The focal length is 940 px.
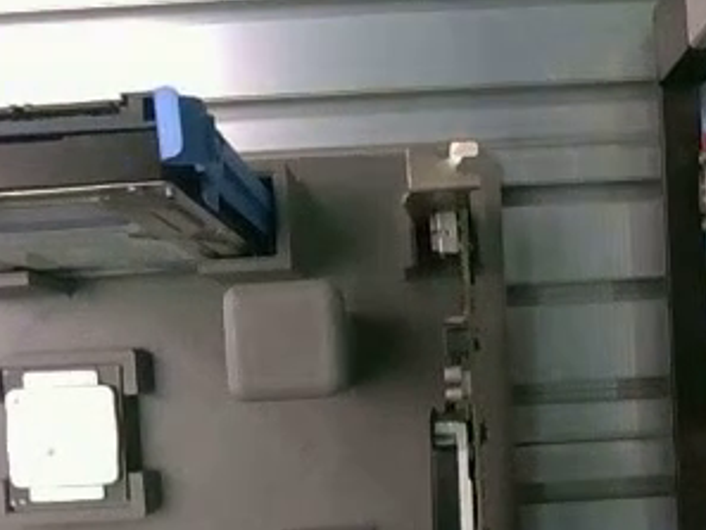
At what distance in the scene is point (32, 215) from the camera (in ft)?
0.816

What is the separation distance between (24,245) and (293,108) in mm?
131

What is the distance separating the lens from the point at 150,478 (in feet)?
1.202

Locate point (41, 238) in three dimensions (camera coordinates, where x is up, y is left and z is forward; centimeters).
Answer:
(0.7, 9.1, 28.6)

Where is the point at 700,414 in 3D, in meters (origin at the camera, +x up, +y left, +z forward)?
(-0.057, -0.133, 0.346)

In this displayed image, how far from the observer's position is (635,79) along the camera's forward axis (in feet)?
1.240

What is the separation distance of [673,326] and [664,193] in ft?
0.168

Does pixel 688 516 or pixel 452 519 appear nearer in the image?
pixel 452 519

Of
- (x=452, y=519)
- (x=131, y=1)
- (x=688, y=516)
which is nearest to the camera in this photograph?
(x=452, y=519)

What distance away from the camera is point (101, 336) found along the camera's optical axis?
0.375 m

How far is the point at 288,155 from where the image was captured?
0.381 meters

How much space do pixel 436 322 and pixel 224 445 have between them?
3.81 inches

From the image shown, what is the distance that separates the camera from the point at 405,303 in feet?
1.219

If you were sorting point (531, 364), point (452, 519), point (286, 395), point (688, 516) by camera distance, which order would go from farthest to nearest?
point (531, 364), point (688, 516), point (452, 519), point (286, 395)

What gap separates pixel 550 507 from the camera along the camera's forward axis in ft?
1.191

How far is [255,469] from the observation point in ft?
1.207

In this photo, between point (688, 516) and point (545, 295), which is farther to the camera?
point (545, 295)

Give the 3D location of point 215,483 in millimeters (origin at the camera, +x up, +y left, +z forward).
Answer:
(-87, 54, 368)

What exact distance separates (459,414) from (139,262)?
12.8 cm

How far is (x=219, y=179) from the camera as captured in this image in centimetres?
26.4

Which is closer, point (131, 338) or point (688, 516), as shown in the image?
point (688, 516)

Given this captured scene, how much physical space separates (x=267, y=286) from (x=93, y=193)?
0.046 metres

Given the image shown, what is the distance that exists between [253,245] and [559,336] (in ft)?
0.425
